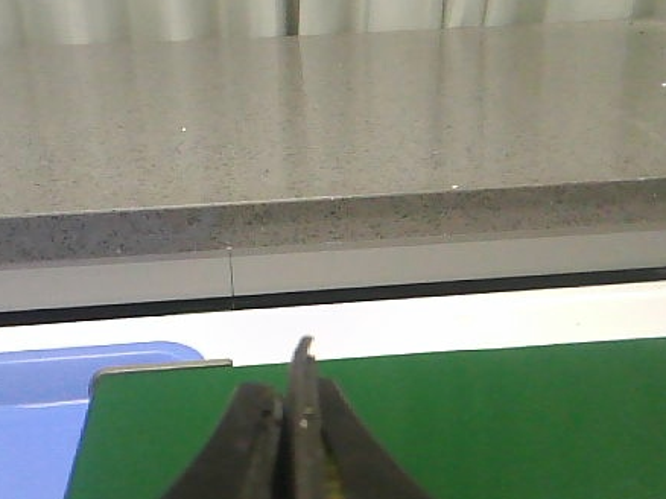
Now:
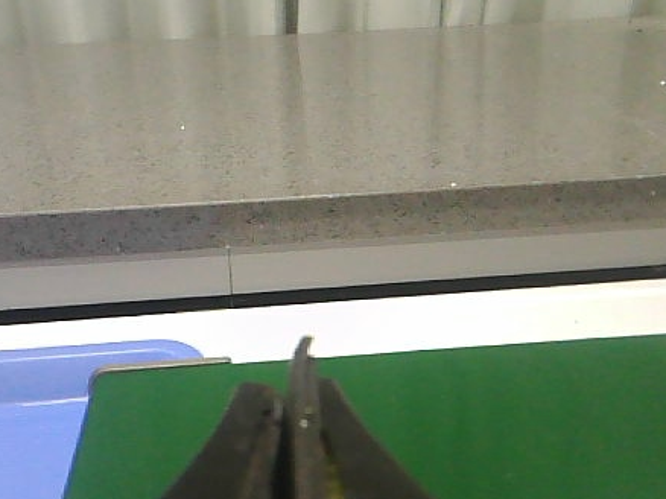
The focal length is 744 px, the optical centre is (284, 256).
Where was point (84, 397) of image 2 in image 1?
[85, 399]
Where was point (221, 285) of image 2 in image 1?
[222, 286]
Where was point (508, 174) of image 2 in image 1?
[510, 175]
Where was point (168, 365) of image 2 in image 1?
[169, 367]
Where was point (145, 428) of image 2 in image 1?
[146, 430]
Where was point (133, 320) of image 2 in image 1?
[134, 321]
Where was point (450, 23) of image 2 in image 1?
[452, 25]
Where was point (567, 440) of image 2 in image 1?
[570, 442]
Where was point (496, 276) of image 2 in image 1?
[498, 278]
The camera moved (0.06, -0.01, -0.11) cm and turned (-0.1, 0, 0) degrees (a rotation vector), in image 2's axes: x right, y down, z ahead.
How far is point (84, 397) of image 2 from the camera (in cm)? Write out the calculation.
Same point in image 1: (85, 399)
Lens distortion: small
Without the rotation = (85, 399) rotated by (0.1, 0, 0) degrees = (85, 398)
Disparity in x = 85 − 84 = 1 px, too small to triangulate
Estimated depth ≈ 50.2 cm
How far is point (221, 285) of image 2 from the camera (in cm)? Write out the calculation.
Same point in image 1: (222, 286)
Lens distortion: small
Without the rotation = (222, 286) rotated by (0.1, 0, 0) degrees = (222, 285)
Disparity in x = 222 − 221 = 1 px, too small to triangulate
Estimated depth ≈ 61.0 cm
